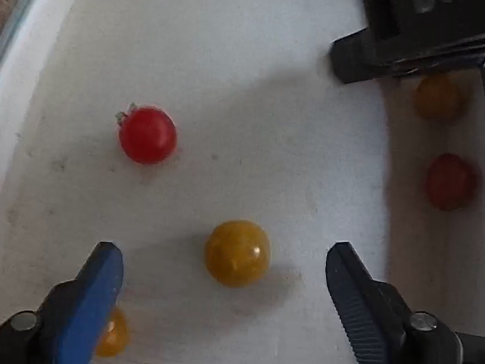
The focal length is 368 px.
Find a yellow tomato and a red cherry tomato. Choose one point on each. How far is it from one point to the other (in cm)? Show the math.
Yellow tomato: pixel (438, 97), depth ~ 14.0 cm
Red cherry tomato: pixel (148, 134), depth ~ 13.0 cm
Gap across the image ~ 12.2 cm
Depth gap = 14.0 - 13.0 = 1.0 cm
Distance = sqrt(gap across the image**2 + depth gap**2) = sqrt(12.2**2 + 1.0**2) = 12.2 cm
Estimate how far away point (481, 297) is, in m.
0.104
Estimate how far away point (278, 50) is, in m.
0.163
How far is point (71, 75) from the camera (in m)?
0.163
